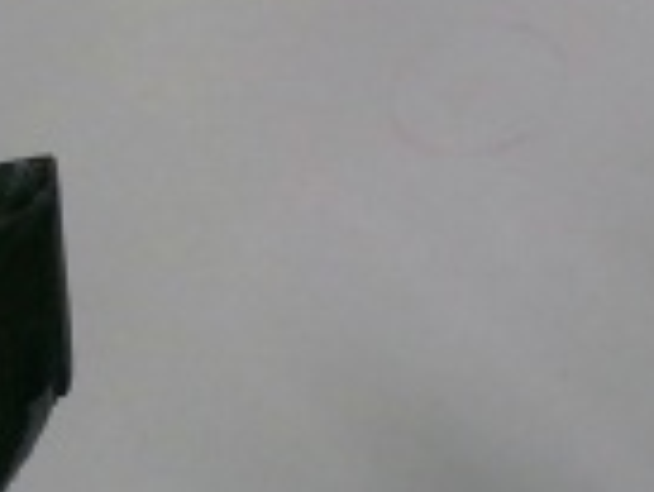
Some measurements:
Which object lies further away from the lens, point (599, 179) or point (293, 74)? Tell me briefly. Looks like point (293, 74).
Estimate depth: point (412, 432). Give it in inches. Tell me briefly. Its depth is about 7.0 in.
Okay, point (35, 150) versus point (474, 212): which one's closer to the camera? Tell me briefly. It's point (474, 212).
Distance between point (293, 74) and point (169, 475) please
Give it in inches. Tell me briefly. I get 3.8 in.
Please determine how far apart point (35, 150) and point (599, 179) are. Give it in inches. Tell me briefly. Somewhere around 5.3 in.
I'd like the distance from the camera to point (484, 403). Give it in inches. Tell me briefly. Depth: 7.0 in.
depth from camera for point (169, 475)
Give it in inches. Tell me briefly. Point (169, 475) sits about 7.5 in away.
